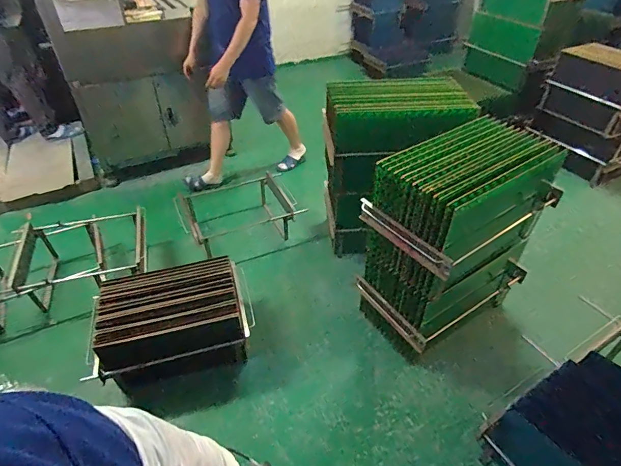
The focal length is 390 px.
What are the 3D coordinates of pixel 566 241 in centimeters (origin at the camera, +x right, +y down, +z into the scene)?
(137.1, 4.5, 209.2)

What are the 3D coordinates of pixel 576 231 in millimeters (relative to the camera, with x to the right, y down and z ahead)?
(1508, -7, 2209)

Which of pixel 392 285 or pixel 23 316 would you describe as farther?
pixel 23 316

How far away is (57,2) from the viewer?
204.9 centimetres

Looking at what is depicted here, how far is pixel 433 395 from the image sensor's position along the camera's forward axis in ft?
5.138

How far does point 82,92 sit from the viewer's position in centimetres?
243.1

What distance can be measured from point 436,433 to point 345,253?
3.089ft

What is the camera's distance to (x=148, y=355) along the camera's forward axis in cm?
144.3

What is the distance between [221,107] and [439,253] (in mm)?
1863

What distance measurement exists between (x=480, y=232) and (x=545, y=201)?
1.077ft

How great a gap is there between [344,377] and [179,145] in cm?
191.2

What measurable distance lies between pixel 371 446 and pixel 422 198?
0.901 meters

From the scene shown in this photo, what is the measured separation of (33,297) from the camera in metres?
1.773

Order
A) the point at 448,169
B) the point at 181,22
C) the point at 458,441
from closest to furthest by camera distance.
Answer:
the point at 448,169
the point at 458,441
the point at 181,22

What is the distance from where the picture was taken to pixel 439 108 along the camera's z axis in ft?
5.197

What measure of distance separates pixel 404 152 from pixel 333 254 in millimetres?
876

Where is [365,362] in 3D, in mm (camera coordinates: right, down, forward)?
(235, 551, 1659)

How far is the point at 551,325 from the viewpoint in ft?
6.142

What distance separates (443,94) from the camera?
171.1 cm

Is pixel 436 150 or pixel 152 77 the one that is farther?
pixel 152 77

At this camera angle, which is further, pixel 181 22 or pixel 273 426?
pixel 181 22

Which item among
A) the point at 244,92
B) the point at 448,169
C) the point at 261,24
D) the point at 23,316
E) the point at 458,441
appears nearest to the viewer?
the point at 448,169

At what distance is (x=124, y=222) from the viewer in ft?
6.881
